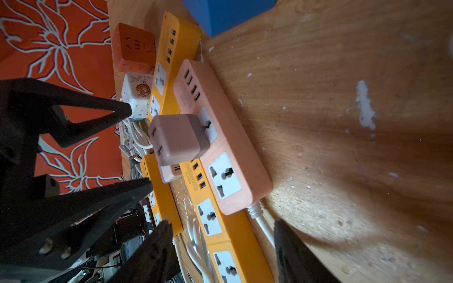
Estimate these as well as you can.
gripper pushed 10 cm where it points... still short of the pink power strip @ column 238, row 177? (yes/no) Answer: No.
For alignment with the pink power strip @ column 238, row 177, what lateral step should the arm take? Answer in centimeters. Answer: Right: 1.3 cm.
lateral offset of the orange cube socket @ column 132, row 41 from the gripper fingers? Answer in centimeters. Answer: Left: 16.1 cm.
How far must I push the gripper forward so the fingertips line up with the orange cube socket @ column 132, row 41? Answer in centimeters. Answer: 25.9 cm.
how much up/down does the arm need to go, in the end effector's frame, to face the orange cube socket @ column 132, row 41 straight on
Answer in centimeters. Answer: Up: 10.6 cm.
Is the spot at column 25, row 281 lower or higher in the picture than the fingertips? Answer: Lower.
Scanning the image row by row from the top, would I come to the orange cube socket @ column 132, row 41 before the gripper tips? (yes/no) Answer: Yes.
